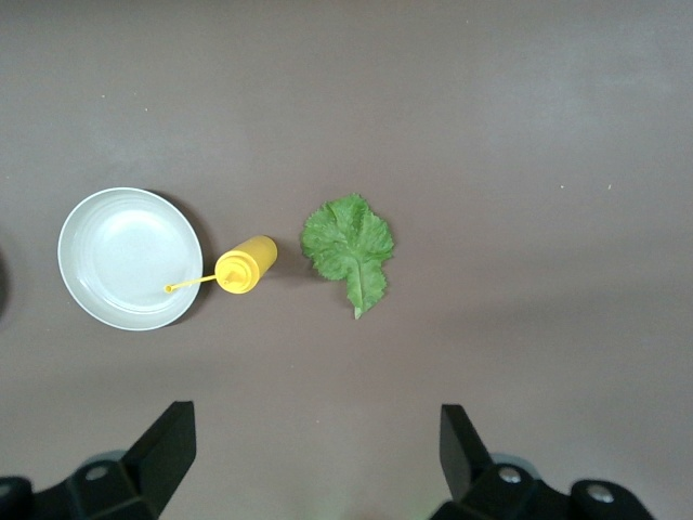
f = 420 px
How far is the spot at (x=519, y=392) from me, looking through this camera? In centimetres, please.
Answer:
It's 62cm away.
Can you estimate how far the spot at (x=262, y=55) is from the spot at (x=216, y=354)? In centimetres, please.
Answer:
Looks like 42cm.
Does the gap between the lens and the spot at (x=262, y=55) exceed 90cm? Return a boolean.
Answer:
False
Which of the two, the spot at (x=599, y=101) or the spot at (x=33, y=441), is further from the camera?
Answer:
The farther one is the spot at (x=33, y=441).
